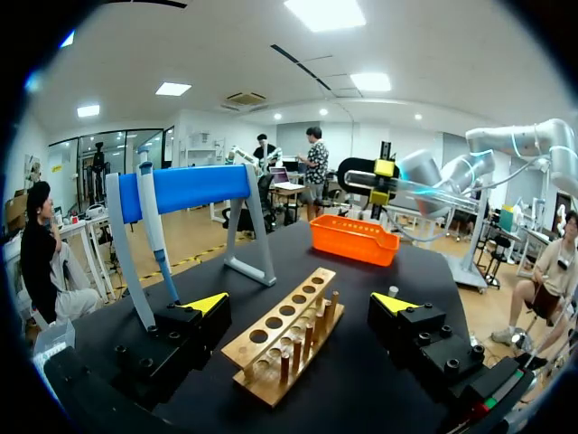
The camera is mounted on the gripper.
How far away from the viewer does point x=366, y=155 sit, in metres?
4.628 metres.
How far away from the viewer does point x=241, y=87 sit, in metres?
2.850 metres.
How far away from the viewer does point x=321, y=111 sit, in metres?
4.207 metres.
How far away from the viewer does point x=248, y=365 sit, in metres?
0.155 metres.
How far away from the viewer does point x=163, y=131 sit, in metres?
4.053 metres.
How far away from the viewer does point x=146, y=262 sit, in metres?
1.707 metres.
